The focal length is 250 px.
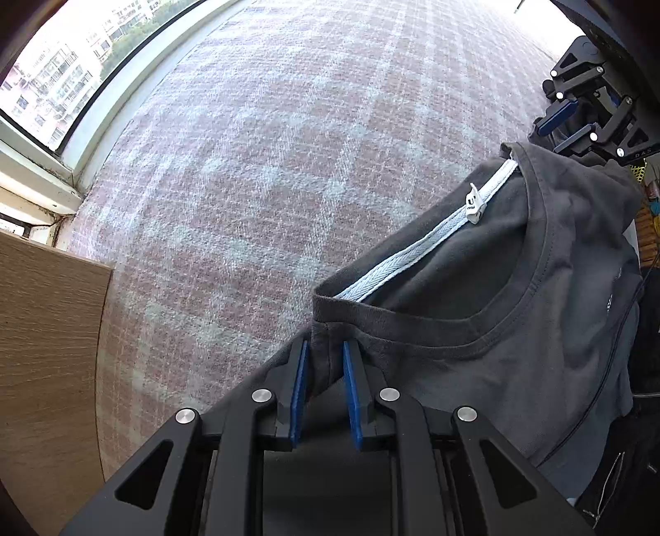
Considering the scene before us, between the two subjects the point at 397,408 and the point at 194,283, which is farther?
the point at 194,283

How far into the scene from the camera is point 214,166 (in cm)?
17.1

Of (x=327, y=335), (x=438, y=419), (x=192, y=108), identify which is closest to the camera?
(x=438, y=419)

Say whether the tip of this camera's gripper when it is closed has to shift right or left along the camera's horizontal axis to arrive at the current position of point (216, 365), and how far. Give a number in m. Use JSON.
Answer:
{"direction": "left", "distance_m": 0.076}

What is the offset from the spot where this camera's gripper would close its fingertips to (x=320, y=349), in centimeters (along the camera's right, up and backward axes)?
(-0.3, -0.2, -0.1)

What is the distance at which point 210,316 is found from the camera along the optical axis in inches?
6.29

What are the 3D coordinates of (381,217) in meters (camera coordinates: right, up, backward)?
(0.038, 0.044, -0.172)

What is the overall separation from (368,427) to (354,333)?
68 millimetres

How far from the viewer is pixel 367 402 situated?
0.078 m

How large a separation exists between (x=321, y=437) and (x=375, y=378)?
0.073 metres

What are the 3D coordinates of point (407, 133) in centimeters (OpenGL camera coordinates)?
(6.8, 12.4, -18.1)

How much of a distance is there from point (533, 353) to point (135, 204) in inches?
13.70

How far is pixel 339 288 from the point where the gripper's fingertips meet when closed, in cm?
3.1

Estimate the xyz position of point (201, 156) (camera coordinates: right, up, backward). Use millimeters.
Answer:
(-102, 100, -171)

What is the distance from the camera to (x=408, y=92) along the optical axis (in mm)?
187

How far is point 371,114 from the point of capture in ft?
0.595

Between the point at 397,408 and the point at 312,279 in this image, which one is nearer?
the point at 397,408

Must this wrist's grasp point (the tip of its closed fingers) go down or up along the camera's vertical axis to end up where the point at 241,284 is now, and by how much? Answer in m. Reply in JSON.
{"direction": "up", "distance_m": 0.032}

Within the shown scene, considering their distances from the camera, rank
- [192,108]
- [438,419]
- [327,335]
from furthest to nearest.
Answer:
[192,108] → [327,335] → [438,419]

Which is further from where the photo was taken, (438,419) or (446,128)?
(446,128)

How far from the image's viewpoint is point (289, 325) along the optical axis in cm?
16.2

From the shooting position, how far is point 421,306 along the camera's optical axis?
0.473ft

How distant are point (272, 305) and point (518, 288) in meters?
0.182

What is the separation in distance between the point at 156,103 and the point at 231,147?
137 mm

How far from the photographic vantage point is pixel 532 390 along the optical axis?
0.444ft

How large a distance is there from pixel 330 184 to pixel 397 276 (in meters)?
0.083

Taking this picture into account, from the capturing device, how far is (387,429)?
69mm
